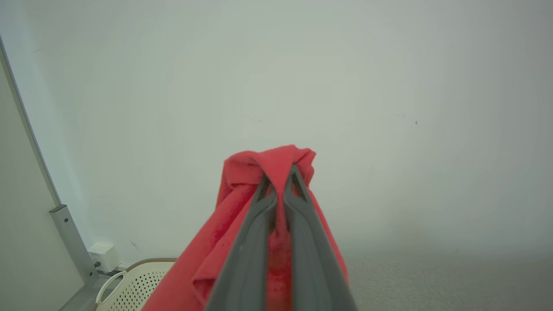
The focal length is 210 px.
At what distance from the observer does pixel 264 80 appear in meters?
0.478

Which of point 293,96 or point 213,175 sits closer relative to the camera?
point 293,96

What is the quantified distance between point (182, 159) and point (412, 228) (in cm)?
59.8

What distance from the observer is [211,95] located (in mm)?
508

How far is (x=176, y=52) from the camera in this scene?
49.2cm

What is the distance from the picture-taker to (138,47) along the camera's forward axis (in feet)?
1.652

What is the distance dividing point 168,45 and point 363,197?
22.88 inches

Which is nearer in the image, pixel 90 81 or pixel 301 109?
pixel 301 109

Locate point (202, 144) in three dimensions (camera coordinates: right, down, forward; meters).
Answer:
(-0.186, -0.014, 0.546)

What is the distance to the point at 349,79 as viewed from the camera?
44.5cm

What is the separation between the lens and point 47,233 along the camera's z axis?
56.8cm

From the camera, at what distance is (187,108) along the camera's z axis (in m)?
0.529

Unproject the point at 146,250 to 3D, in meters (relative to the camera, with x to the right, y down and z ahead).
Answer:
(-0.415, 0.328, 0.672)

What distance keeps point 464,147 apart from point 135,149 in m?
0.801

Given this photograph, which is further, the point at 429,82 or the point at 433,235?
the point at 433,235

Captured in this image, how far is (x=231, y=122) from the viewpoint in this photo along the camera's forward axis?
1.698ft

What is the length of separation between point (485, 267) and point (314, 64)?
48.9cm

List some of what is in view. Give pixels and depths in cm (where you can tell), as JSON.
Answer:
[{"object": "garment", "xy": [242, 181]}, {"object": "grey metal post", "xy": [69, 238], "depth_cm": 62.5}, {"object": "cream perforated basket", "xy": [134, 285], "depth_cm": 64.9}]
